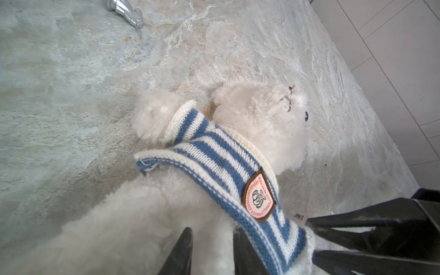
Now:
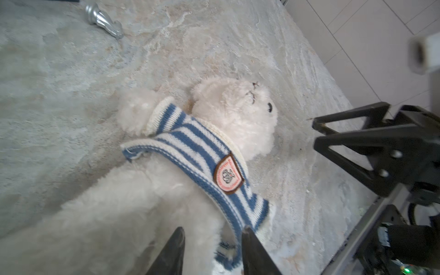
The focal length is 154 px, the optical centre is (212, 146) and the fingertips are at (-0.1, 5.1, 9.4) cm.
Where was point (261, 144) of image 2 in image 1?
[293, 158]
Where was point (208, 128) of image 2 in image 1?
[234, 138]
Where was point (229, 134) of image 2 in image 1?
[259, 146]
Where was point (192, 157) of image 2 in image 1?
[218, 174]
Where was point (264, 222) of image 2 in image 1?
[300, 258]
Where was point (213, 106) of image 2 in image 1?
[239, 112]
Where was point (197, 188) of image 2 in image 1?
[223, 213]
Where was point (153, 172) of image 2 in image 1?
[170, 190]
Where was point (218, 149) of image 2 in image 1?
[247, 164]
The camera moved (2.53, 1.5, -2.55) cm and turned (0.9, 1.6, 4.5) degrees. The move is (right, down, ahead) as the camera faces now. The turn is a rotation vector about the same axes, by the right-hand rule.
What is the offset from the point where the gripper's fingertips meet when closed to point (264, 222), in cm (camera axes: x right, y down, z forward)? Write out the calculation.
Same point in image 1: (300, 258)
Lens distortion: small
Without the rotation = (300, 258) rotated by (-0.9, -1.6, -4.5) degrees = (304, 253)
Disparity in x = 304 - 264 = 40 px
Pixels from centre = 304 - 212 = 92 px
Depth = (focal length × move right - pixels from centre × move ahead) / disparity = (154 × 2.53 - 92 × (-2.55)) / 40 = (389.62 - (-234.6)) / 40 = 624.22 / 40 = 15.6 cm
Right of the camera ≈ 5.3 cm
Down from the camera ≈ 7.2 cm
From the fingertips = (right, down, depth) - fingertips = (5.3, 7.2, 15.6) - (-0.1, 5.1, 9.4) = (5.4, 2.1, 6.2) cm
Between the fingers? no
